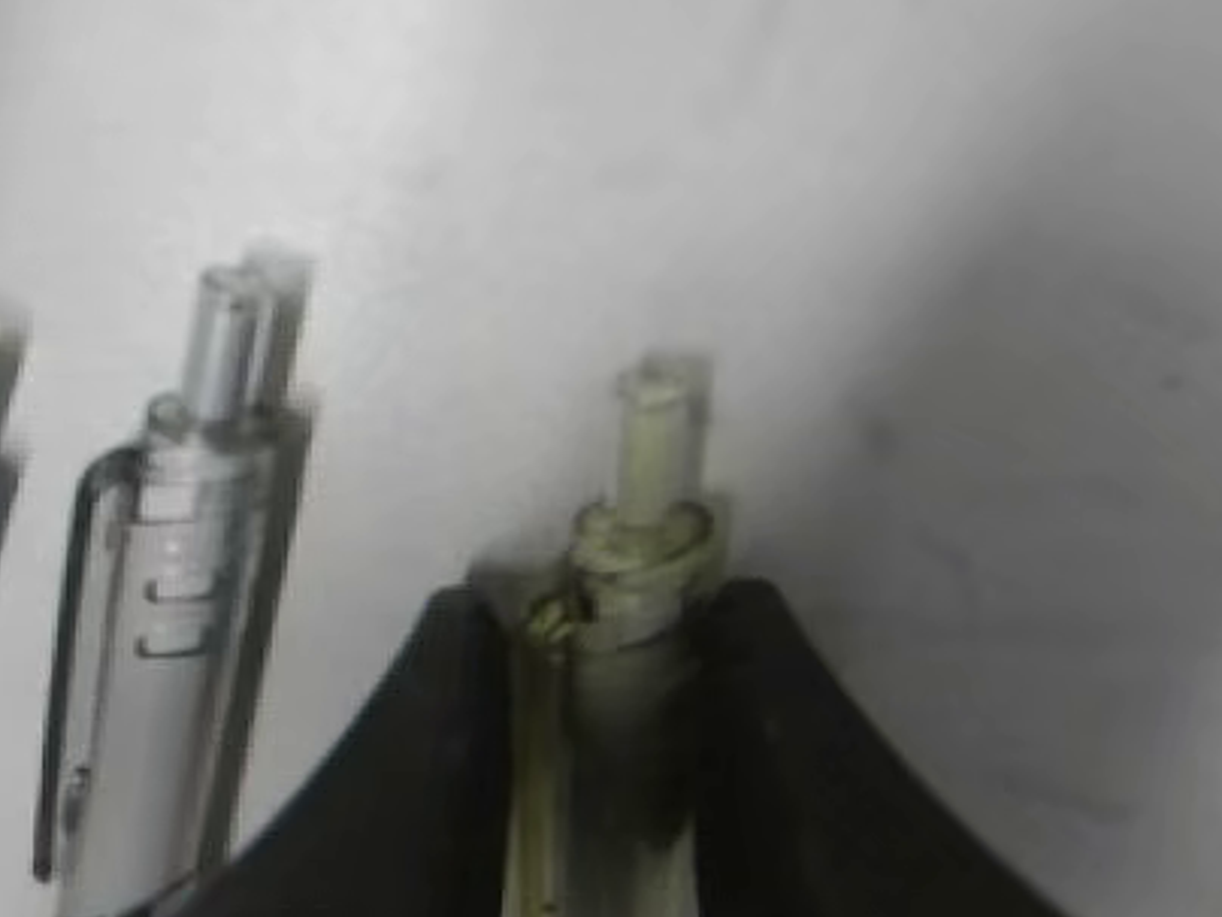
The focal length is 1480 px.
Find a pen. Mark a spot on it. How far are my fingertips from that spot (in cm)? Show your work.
Where the fingertips would meet: pixel (609, 709), depth: about 12.1 cm
Pen: pixel (164, 612), depth: about 11.4 cm
Ahead = object depth - fingertip depth = 11.4 - 12.1 = -0.7 cm
Right of the fingertips: about -3.4 cm
Down from the fingertips: about -0.9 cm
Straight-line distance = sqrt(ahead^2 + right^2 + down^2) = sqrt((-0.7)^2 + (-3.4)^2 + (-0.9)^2) = 3.6 cm
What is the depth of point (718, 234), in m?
0.10
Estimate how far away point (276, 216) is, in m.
0.11
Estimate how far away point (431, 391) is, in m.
0.11
